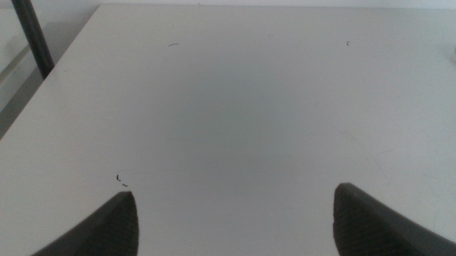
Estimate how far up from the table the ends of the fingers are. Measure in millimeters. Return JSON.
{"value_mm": 114}
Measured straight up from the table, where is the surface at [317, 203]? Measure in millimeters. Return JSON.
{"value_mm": 0}
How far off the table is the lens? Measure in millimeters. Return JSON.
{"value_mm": 214}
